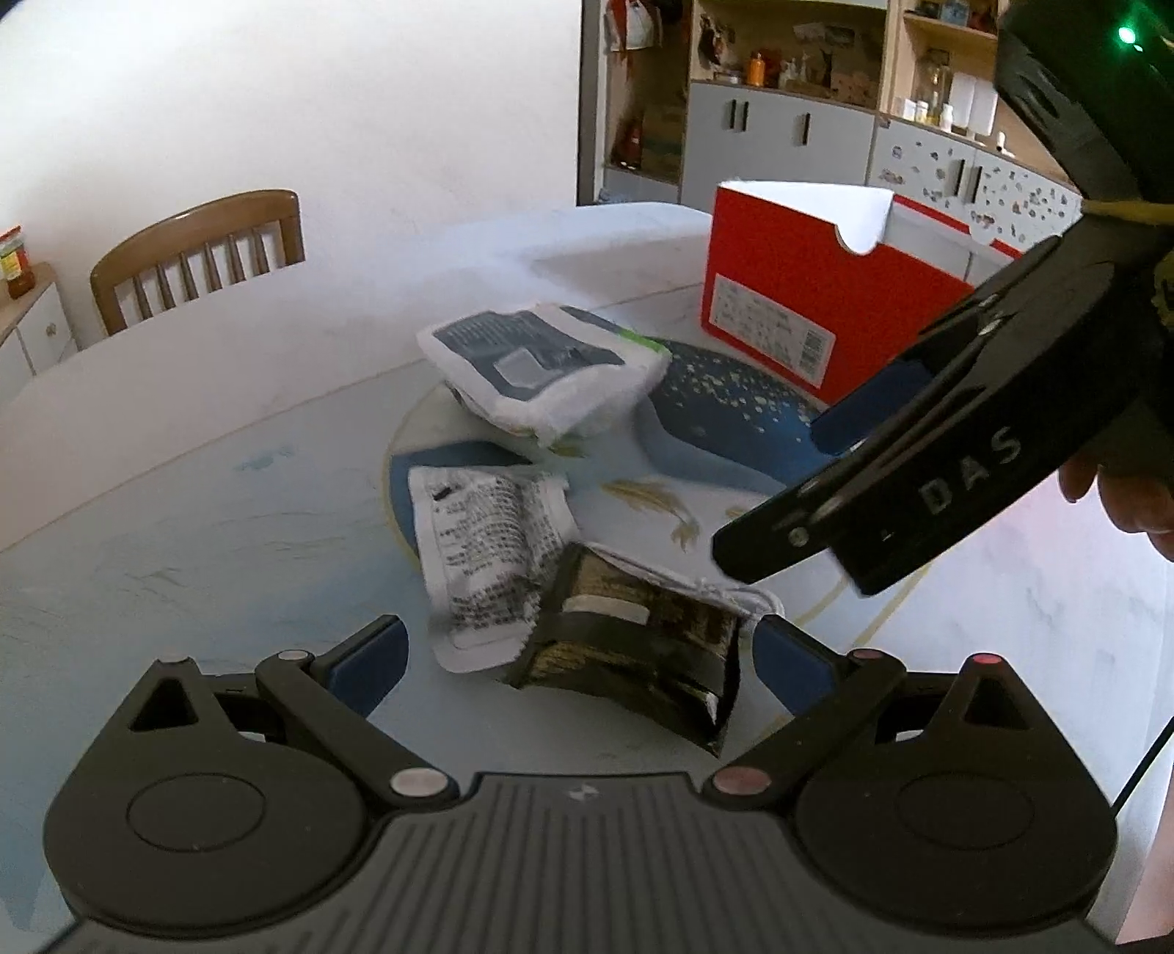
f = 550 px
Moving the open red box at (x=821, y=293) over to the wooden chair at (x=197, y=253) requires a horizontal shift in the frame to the left.
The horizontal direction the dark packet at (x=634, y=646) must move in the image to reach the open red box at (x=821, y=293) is right.
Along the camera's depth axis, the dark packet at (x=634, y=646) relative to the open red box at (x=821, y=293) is closer.
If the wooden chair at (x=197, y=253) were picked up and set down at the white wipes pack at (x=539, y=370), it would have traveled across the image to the right.
